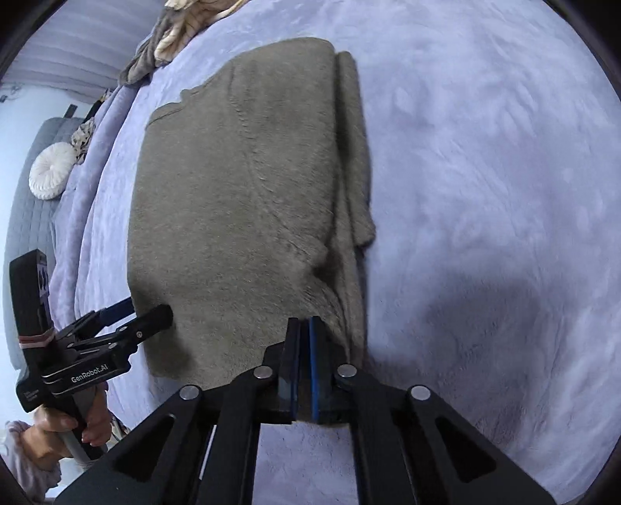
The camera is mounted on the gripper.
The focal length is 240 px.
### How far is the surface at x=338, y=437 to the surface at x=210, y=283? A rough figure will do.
0.12 meters

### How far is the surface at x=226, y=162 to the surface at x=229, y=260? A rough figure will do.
0.06 meters

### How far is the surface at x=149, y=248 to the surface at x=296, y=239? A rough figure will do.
0.13 meters

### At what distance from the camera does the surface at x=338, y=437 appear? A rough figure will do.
0.11 meters

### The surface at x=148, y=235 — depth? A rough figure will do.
0.17 meters

